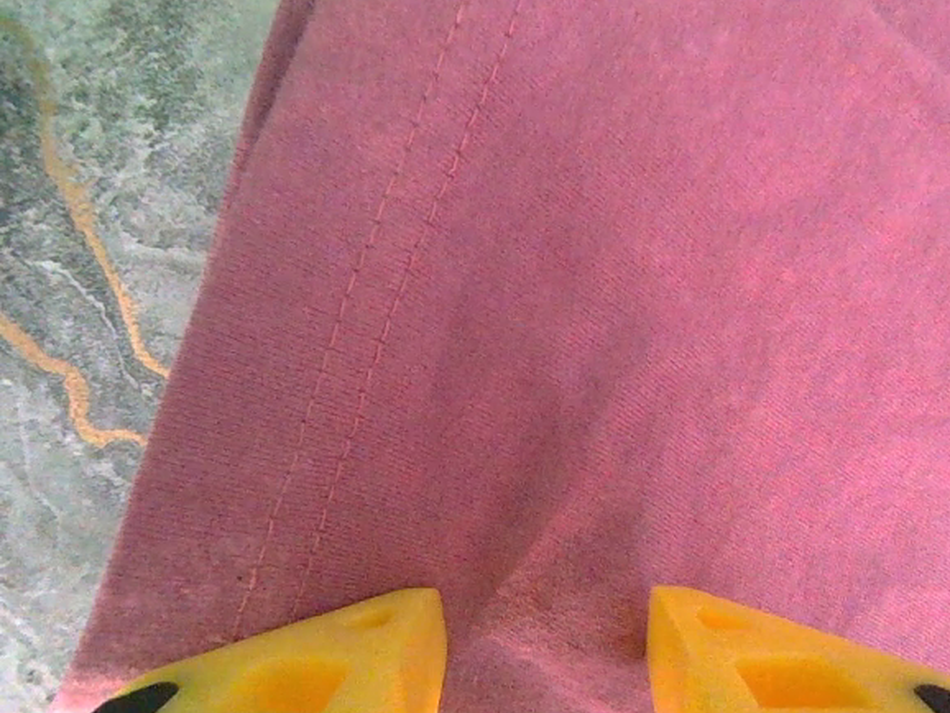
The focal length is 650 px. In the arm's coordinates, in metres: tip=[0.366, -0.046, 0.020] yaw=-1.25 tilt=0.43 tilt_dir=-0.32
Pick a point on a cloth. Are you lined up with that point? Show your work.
Cloth: pixel (658, 281)
Going straight down, the gripper lands at: (537, 613)
Offset right in the image ≈ 0.017 m
Offset up in the image ≈ 0.049 m
Image right, in the arm's axes = (cos(yaw), sin(yaw)) = (cos(-1.25), sin(-1.25)) = (0.315, -0.949)
Image up, in the arm's axes = (-sin(yaw), cos(yaw)) = (0.949, 0.315)
Move = offset right × image right + offset up × image up = 0.017 × (0.315, -0.949) + 0.049 × (0.949, 0.315) = (0.052, -0.001) m
New position = tip + move = (0.366, -0.046) + (0.052, -0.001) = (0.418, -0.047) m
Distance to move = √(0.052² + (-0.001)²) = 0.052 m
Lined up (within 0.02 m)? 0.052 ≥ 0.02, so no
